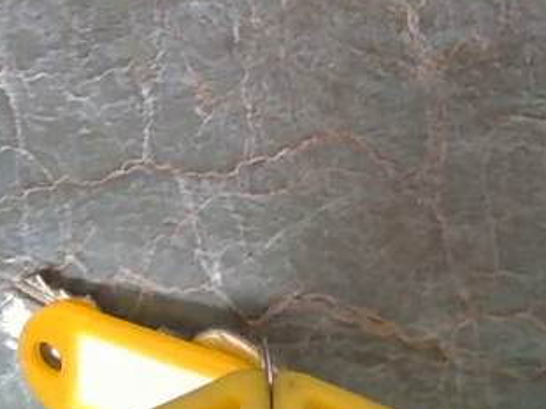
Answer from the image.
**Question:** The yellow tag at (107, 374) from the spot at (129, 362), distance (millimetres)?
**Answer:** 5 mm

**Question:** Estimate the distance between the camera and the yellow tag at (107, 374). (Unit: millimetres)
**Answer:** 116 mm

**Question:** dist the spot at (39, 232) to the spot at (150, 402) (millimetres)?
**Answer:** 34 mm

